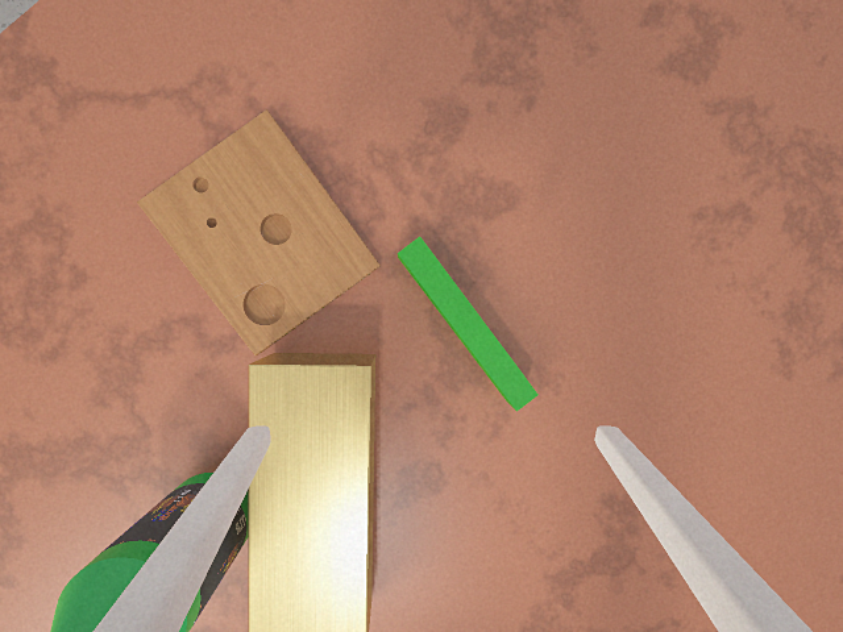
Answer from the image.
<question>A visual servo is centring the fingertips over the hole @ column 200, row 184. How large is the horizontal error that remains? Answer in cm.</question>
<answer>approximately 17.2 cm</answer>
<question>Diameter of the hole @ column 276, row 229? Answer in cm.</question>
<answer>approximately 1.9 cm</answer>
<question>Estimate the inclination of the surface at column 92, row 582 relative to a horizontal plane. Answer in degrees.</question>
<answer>approximately 58 degrees</answer>
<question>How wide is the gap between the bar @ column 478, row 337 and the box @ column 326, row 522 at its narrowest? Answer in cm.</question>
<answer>approximately 4.9 cm</answer>
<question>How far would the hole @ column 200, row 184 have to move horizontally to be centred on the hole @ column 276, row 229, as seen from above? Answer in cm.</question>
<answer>approximately 5.1 cm</answer>
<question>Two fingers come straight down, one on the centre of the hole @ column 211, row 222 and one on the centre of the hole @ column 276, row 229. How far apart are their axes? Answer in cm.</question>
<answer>approximately 3.8 cm</answer>
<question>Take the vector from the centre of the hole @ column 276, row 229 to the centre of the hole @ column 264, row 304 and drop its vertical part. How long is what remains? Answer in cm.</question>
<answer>approximately 4.7 cm</answer>
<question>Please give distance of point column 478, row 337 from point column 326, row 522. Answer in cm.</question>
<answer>approximately 13.4 cm</answer>
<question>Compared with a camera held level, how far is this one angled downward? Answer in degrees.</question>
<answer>approximately 86 degrees</answer>
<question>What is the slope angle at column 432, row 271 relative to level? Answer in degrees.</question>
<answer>approximately 0 degrees</answer>
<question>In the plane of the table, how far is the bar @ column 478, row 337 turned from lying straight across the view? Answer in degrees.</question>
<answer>approximately 53 degrees</answer>
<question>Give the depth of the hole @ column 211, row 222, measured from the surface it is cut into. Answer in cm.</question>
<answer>approximately 0.5 cm</answer>
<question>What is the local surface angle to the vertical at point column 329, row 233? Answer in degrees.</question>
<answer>approximately 90 degrees</answer>
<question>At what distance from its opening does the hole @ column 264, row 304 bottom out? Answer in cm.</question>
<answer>approximately 0.5 cm</answer>
